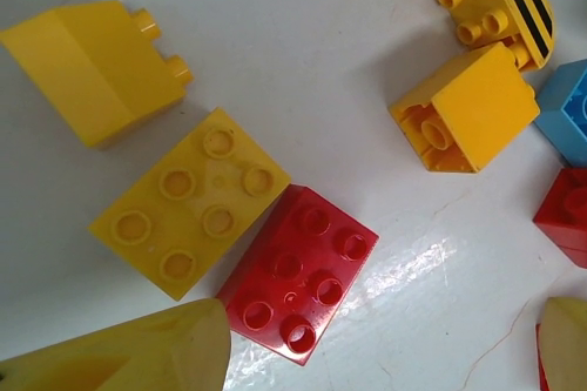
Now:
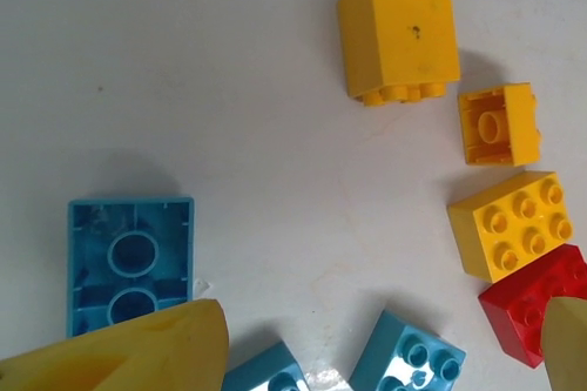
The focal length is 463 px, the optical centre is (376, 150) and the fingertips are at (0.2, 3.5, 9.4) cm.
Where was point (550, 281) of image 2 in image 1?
[274, 253]
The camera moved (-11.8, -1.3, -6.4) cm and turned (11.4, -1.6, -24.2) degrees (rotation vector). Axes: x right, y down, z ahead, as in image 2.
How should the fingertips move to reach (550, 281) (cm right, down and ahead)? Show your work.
In image 1: (274, 253)
Lens distortion: small
With the camera's turn undone = (274, 253) rotated by (-11.4, 1.6, 24.2) degrees = (227, 299)
Parallax in x = 227 - 550 = -323 px
Pixels from centre = 227 - 376 = -149 px
Depth = (focal length * move right - pixels from centre * move ahead) / parallax = (463 * (-11.8) - (-149) * (-6.4)) / (-323) = (-5463.4 - 953.6) / (-323) = -6417 / (-323) = 19.9 cm
Right of the camera = (x - centre x) * depth / focal length = (550 - 376) * 19.9 / 463 = 7.5 cm
Down from the camera = (y - centre y) * depth / focal length = (281 - 150) * 19.9 / 463 = 5.6 cm
Offset = (right, down, depth) - fingertips = (7.5, 5.6, 19.9) - (0.2, 3.5, 9.4) = (7.3, 2.1, 10.5) cm
Would closing now pinch that exact spot? no
